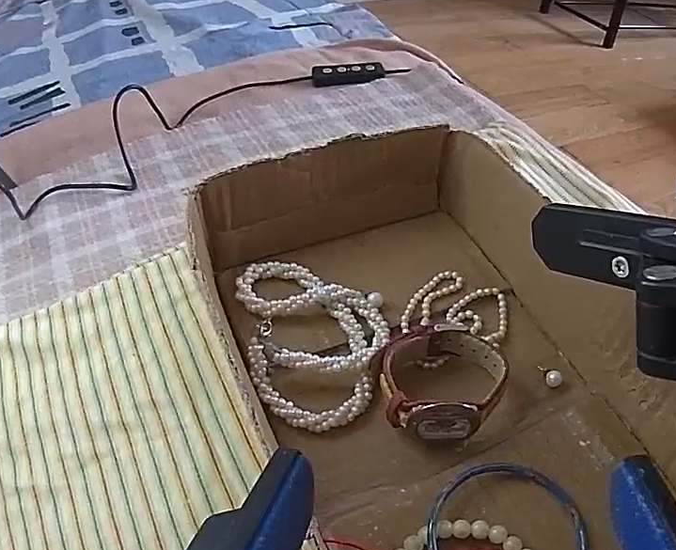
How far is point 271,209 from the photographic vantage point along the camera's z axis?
321mm

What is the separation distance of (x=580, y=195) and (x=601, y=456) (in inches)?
8.45

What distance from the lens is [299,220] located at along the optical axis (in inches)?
13.06

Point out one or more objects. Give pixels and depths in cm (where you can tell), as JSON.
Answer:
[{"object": "blue bangle", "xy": [512, 544]}, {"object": "watch", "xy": [447, 385], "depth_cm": 27.3}]

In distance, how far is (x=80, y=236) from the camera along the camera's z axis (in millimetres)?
367

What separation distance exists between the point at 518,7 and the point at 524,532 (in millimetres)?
1906

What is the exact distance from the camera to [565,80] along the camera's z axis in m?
1.319

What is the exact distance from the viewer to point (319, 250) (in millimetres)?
340

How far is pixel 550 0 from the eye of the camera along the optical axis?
66.59 inches

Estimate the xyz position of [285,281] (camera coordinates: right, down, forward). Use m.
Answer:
(-0.029, 0.003, 0.318)

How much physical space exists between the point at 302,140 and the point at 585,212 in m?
0.334

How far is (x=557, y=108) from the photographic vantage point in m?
1.205

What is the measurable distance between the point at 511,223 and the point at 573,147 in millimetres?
883

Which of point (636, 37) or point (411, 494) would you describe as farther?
point (636, 37)

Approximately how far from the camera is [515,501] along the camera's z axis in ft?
0.738

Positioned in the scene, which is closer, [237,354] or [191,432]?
[237,354]

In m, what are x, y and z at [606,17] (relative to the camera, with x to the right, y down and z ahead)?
(0.896, -0.932, 1.738)

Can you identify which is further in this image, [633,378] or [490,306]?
[490,306]
